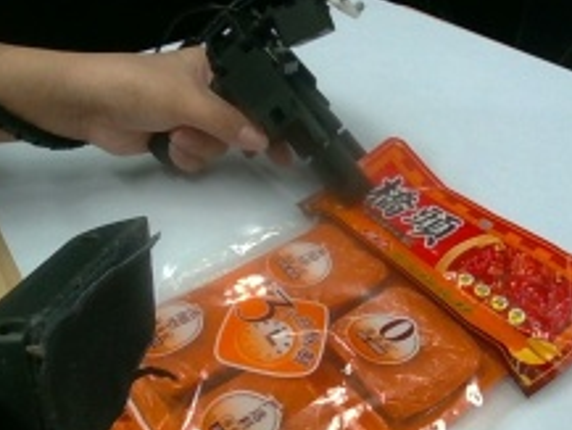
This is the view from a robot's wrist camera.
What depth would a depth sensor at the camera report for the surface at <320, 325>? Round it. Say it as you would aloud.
Eleven inches
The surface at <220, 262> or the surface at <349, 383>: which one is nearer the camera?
The surface at <349, 383>
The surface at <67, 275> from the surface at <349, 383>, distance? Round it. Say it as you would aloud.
Eight inches
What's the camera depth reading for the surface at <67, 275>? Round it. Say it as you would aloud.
Three inches
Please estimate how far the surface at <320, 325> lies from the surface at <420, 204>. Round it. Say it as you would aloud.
Five inches
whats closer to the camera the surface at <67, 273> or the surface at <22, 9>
The surface at <67, 273>
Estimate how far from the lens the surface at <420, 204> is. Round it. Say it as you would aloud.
Fourteen inches
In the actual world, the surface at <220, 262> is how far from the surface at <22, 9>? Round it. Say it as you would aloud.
Forty inches
